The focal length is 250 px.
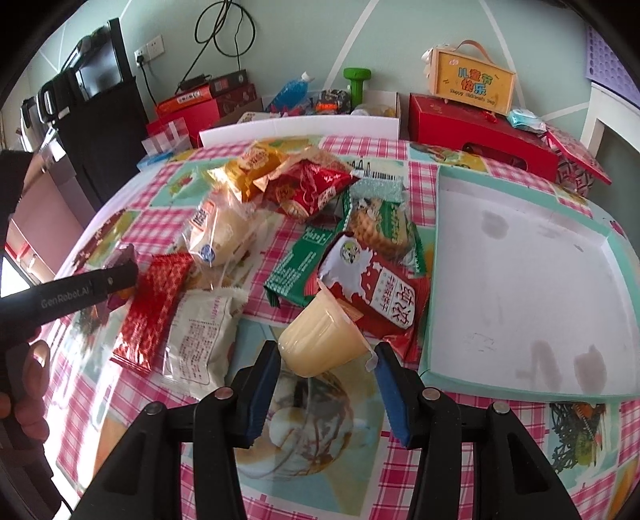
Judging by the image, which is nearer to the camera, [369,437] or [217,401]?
[217,401]

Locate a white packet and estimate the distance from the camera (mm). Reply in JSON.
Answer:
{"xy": [200, 336], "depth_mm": 153}

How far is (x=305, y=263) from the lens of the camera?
17.2 cm

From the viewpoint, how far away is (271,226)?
0.239 metres

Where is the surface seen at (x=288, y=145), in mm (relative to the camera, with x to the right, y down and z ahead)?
(-56, -214, 340)

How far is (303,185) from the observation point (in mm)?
190

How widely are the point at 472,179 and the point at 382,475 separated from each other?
0.295m

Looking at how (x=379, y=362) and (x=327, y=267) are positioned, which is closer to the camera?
(x=379, y=362)

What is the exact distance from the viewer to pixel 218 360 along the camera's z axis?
14.5 cm

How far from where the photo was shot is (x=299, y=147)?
13.00 inches

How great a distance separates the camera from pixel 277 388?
14.6 cm

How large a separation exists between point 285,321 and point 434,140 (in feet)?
1.373

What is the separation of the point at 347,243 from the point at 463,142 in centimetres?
39.9

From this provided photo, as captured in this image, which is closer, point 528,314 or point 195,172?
point 528,314

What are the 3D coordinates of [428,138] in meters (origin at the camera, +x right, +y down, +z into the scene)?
(0.192, -0.265, 0.370)

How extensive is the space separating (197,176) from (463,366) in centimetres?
41.0

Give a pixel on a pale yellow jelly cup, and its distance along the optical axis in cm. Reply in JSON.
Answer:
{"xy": [320, 340], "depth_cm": 10.5}

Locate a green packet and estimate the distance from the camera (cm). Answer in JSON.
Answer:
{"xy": [296, 268], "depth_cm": 17.0}

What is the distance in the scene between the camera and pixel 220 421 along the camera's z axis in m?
0.061

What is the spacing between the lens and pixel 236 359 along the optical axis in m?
0.160
